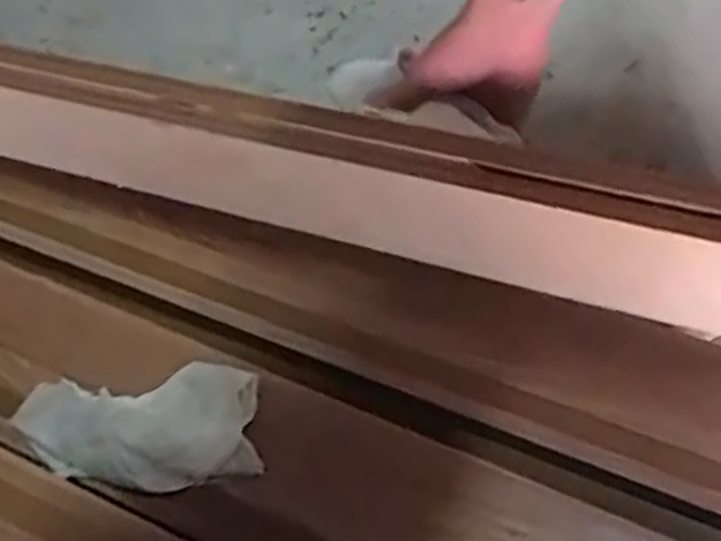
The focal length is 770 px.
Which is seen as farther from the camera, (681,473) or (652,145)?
(652,145)

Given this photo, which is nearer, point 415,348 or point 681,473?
point 681,473

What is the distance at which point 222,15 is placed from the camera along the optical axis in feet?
4.083

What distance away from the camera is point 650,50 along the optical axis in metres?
1.090

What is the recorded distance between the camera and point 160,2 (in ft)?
4.189

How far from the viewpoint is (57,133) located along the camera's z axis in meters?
0.600

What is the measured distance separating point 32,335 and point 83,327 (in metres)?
0.038

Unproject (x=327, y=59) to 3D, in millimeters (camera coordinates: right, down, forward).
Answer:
(-50, -321, 1174)

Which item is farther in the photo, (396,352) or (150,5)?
(150,5)

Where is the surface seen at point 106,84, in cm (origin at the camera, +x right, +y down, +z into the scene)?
(-17.7, -13.0, 55.3)

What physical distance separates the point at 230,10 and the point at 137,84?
2.463ft

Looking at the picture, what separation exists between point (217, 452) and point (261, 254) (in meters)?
0.198

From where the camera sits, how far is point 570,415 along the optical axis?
558 millimetres

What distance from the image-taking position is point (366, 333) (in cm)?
62.3

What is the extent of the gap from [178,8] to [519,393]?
3.146ft

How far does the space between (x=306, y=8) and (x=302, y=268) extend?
27.16 inches

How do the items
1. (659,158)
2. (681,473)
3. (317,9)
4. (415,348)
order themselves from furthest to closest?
1. (317,9)
2. (659,158)
3. (415,348)
4. (681,473)

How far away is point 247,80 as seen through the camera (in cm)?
118.1

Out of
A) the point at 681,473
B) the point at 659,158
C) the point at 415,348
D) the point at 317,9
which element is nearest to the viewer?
the point at 681,473

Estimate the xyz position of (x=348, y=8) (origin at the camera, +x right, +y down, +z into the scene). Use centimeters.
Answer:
(-1.7, -40.9, 120.2)

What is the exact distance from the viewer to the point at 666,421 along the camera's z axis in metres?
0.552

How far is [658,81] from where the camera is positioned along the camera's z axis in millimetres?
1088

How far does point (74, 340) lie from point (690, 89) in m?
0.897
